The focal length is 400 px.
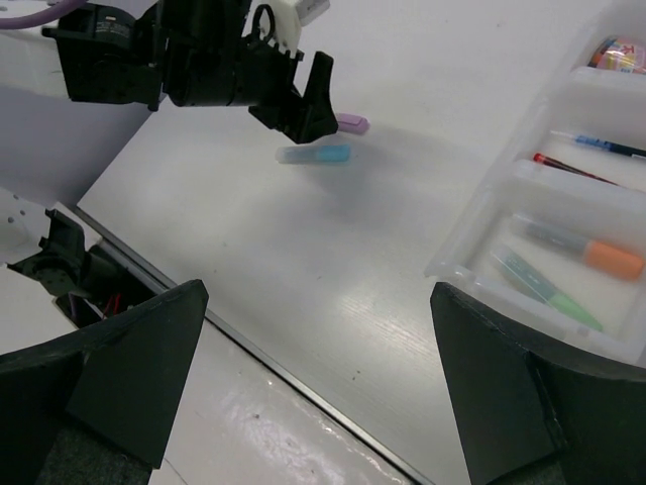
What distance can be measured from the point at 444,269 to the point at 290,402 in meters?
0.21

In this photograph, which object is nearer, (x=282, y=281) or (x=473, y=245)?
(x=473, y=245)

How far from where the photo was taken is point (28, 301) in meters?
0.67

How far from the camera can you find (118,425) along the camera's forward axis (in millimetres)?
91

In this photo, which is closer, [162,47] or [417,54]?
[162,47]

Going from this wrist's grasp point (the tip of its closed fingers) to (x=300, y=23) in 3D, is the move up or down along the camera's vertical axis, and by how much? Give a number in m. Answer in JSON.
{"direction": "up", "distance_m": 0.223}

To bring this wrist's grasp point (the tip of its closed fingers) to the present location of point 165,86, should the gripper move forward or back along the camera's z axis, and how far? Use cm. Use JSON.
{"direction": "forward", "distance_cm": 18.8}

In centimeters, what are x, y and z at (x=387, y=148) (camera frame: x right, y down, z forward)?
(7.4, -12.3, 53.2)

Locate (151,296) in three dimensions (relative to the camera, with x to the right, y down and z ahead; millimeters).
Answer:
(-256, 81, 561)

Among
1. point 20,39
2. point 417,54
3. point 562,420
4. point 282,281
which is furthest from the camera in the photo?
point 417,54

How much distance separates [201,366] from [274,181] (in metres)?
0.27

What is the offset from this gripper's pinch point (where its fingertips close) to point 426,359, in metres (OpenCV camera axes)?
(0.099, 0.099, 0.243)

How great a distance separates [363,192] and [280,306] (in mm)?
179

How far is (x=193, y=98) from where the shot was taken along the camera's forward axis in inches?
13.71

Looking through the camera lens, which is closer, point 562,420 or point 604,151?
point 562,420

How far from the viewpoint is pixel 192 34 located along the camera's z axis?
0.32 metres

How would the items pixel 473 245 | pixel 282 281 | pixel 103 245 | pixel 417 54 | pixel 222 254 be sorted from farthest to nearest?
pixel 103 245
pixel 417 54
pixel 222 254
pixel 282 281
pixel 473 245

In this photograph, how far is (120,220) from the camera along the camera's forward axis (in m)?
0.68

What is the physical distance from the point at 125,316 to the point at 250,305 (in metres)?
0.40

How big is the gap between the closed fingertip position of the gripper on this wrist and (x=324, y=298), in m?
0.32

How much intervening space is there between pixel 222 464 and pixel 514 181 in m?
0.41

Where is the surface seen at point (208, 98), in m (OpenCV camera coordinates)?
(-0.112, -0.128, 0.357)

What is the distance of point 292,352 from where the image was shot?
449mm

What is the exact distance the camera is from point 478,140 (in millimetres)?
483

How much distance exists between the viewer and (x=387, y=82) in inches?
23.16

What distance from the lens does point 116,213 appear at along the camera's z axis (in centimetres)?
69.3

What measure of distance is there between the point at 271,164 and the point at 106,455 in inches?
21.24
